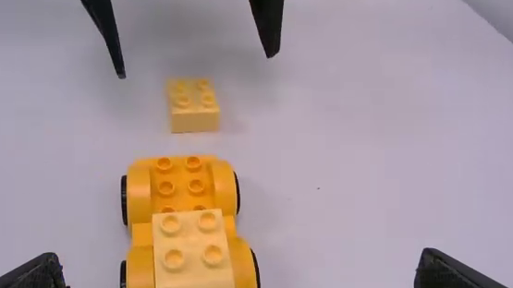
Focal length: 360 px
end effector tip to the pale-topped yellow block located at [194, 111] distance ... 6 in
